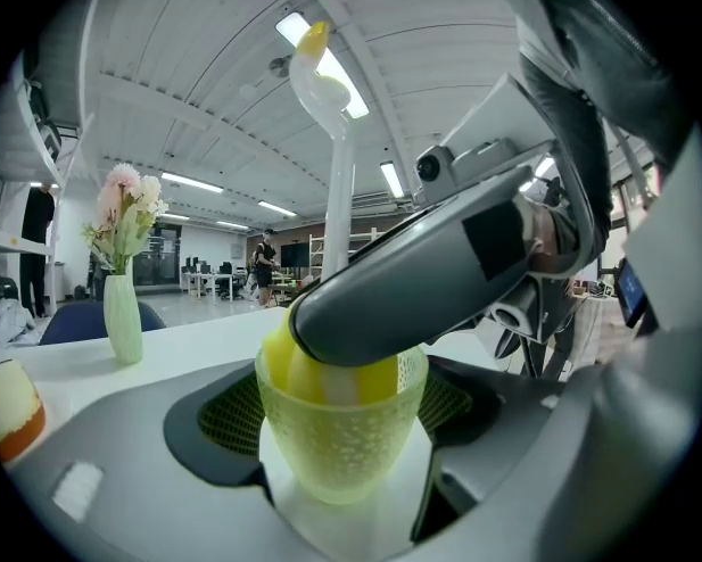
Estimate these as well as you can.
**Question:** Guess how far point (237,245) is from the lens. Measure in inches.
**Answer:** Approximately 178.3 inches.

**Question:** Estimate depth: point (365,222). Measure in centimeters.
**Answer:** Approximately 437.0 centimeters.

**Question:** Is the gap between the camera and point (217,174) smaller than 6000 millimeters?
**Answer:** Yes.

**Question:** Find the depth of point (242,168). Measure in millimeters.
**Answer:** Approximately 2517 millimeters.

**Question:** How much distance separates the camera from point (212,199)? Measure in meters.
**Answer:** Approximately 3.398 meters.

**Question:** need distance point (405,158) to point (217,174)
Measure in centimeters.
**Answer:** Approximately 354.3 centimeters.

